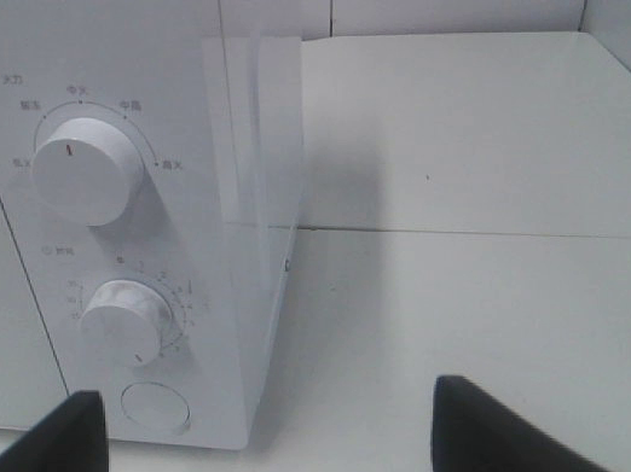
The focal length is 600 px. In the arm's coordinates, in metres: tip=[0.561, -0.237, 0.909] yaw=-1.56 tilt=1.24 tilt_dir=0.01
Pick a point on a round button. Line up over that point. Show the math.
Round button: at (154, 407)
Where the gripper would land: below the image
Gap right in the image ~ -0.049 m
Gap up in the image ~ 0.117 m
Image right, in the arm's axes = (cos(yaw), sin(yaw)) = (cos(-1.56), sin(-1.56)) = (0.011, -1.000)
Image up, in the arm's axes = (-sin(yaw), cos(yaw)) = (1.000, 0.011)
Move = gap right * image right + gap up * image up = -0.049 * (0.011, -1.000) + 0.117 * (1.000, 0.011) = (0.116, 0.050) m
Goal = tip + move = (0.561, -0.237) + (0.116, 0.050) = (0.677, -0.187) m
Length of the move = sqrt(0.116**2 + 0.050**2) = 0.126 m
Lined up to begin with (within 0.02 m)? 0.126 >= 0.02, so no
